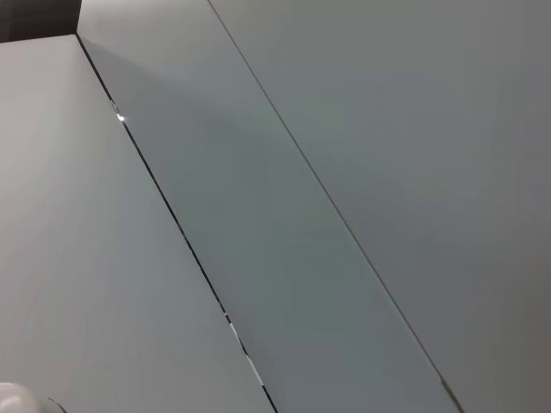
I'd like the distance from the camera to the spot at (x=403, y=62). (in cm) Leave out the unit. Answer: 54.8
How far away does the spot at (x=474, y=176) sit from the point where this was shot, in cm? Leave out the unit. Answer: 52.2
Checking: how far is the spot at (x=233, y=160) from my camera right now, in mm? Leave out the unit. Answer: 831
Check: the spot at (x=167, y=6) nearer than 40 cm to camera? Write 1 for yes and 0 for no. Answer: 0
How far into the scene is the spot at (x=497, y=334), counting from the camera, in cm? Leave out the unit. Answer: 54.9
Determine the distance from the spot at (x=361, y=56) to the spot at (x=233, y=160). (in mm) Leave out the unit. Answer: 301
